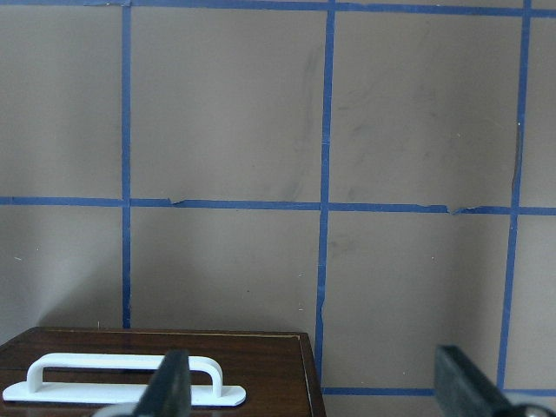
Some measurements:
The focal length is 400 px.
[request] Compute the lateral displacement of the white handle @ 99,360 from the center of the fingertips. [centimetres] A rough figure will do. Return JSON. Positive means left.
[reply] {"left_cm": 17}
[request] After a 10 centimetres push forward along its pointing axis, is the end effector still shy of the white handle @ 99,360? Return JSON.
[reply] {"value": true}
